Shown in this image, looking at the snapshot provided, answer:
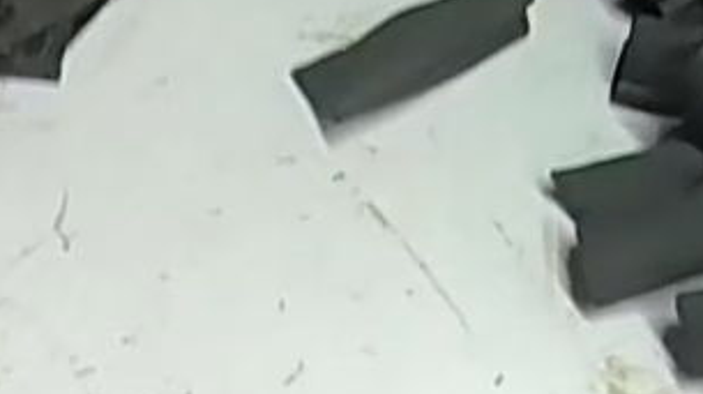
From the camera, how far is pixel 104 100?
580mm

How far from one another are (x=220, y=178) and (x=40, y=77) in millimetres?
92

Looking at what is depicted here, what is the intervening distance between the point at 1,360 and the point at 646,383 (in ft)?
0.808

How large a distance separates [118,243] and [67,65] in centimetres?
9.2

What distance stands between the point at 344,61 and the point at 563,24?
4.07 inches

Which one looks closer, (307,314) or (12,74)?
(307,314)

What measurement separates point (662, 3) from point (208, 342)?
0.257 m

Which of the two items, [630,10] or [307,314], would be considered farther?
[630,10]

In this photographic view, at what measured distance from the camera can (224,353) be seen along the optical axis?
516 millimetres

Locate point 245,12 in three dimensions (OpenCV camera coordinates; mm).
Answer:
(-47, -82, 605)

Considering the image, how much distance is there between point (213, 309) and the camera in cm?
52.6

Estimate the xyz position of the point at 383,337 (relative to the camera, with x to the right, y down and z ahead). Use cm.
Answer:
(1.3, 5.5, 51.9)

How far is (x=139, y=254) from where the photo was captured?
53.9cm

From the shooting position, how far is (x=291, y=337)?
0.520 meters

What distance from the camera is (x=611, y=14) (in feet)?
1.948

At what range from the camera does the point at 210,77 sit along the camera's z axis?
1.921 feet

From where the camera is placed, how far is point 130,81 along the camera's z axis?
0.584 metres

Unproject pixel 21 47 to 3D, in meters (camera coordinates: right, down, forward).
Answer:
(-0.139, -0.063, 0.583)

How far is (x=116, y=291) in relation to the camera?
1.738ft

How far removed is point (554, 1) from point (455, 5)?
0.058 metres
